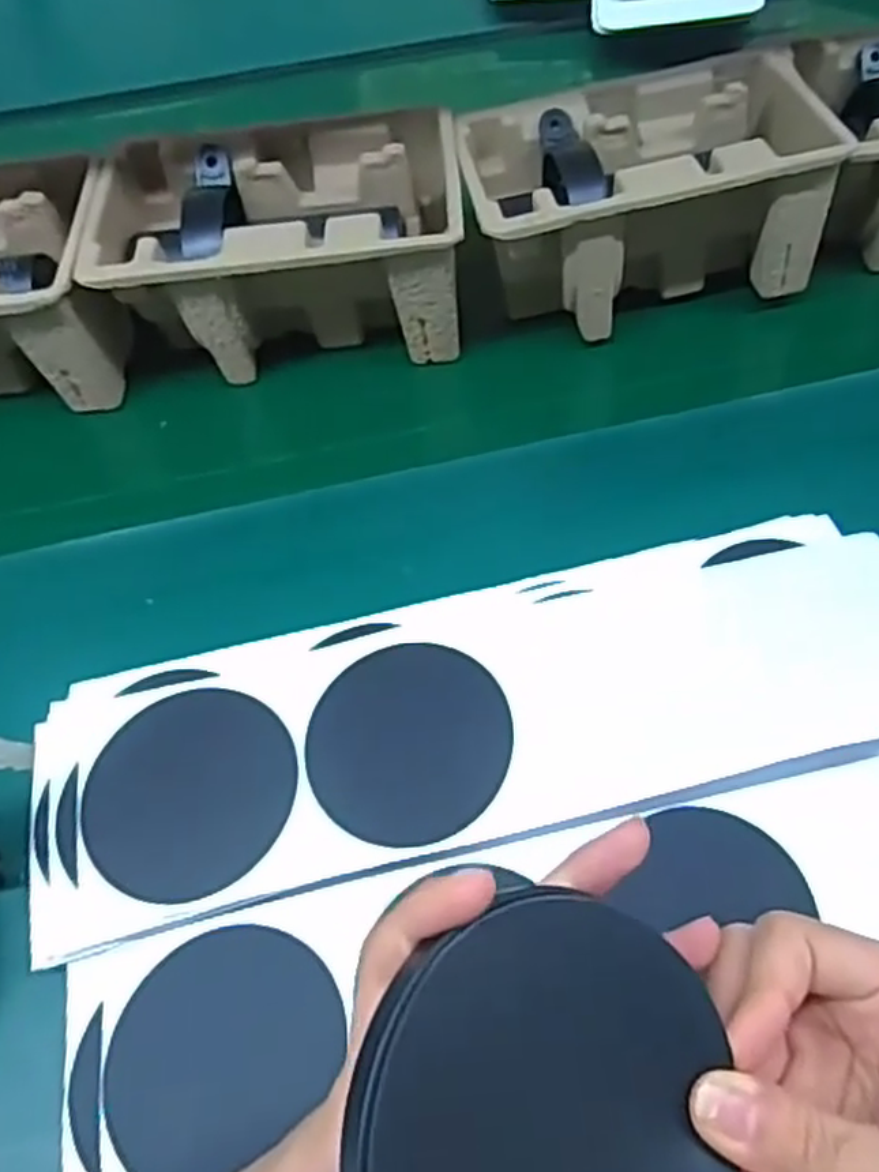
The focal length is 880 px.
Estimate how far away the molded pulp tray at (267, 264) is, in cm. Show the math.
Endpoints: (73, 277), (464, 231)
Physical span ~ 26.1 cm
Apparent span = sqrt((464 - 73)**2 + (277 - 231)**2) = 394 px
Depth = focal length * physical span / apparent span = 880 * 26.1 / 394 = 58.3 cm
